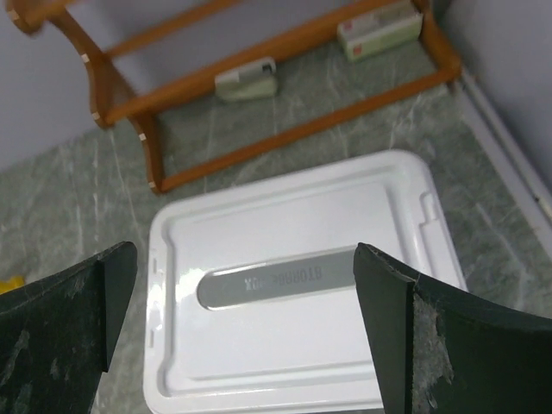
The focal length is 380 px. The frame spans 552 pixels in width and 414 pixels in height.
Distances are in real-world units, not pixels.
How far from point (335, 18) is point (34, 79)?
0.51 metres

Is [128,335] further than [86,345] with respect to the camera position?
Yes

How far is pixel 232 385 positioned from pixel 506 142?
447 mm

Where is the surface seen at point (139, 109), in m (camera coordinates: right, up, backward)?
(-0.183, 0.129, -0.490)

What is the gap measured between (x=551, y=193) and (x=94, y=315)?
537 mm

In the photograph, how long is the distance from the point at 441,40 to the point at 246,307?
1.554 ft

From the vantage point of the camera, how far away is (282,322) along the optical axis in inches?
12.72

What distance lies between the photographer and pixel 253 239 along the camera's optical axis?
36.1 cm

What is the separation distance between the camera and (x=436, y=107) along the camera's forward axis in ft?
1.75

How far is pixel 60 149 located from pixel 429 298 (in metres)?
0.82

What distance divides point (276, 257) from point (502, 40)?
39.1 cm

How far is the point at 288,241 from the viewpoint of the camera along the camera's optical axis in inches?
13.76

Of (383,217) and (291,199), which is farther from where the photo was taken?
(291,199)

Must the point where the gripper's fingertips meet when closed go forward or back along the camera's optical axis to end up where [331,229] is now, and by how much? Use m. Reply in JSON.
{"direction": "forward", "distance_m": 0.193}

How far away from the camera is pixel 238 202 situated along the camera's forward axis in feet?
1.25

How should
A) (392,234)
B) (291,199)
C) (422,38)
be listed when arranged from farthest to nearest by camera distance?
(422,38)
(291,199)
(392,234)

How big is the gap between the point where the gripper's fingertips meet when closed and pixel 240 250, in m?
0.21

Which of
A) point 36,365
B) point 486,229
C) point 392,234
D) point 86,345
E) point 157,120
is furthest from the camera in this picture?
point 157,120

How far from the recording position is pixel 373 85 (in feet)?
1.90

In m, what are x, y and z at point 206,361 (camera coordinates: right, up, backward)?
(-0.062, -0.138, -0.330)

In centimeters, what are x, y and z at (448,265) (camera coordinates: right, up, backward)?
(13.9, -4.7, -30.7)

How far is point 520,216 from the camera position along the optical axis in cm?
44.7

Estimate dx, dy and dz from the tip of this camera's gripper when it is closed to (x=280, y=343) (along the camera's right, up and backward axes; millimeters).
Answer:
(16, -97, -167)

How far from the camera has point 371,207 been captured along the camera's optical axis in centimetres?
34.1

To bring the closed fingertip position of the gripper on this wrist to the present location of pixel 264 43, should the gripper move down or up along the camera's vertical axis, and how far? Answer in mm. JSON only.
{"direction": "up", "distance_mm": 225}

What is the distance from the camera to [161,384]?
0.34 meters

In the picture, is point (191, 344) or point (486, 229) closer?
point (191, 344)
